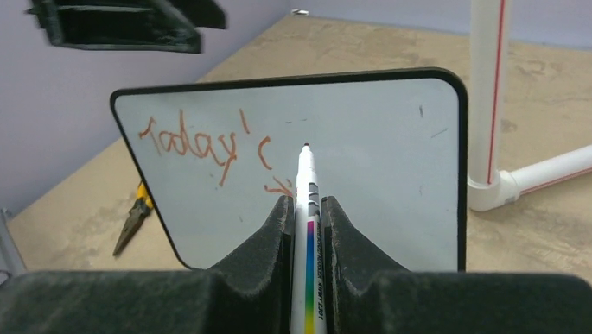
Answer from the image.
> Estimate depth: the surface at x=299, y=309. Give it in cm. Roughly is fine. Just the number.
9
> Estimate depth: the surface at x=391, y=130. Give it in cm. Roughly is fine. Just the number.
24
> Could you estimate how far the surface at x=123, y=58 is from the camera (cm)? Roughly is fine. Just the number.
70
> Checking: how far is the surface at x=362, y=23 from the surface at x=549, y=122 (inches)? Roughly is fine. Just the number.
17
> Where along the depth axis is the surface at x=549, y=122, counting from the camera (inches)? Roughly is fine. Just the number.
17
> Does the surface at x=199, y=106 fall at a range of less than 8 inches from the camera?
No
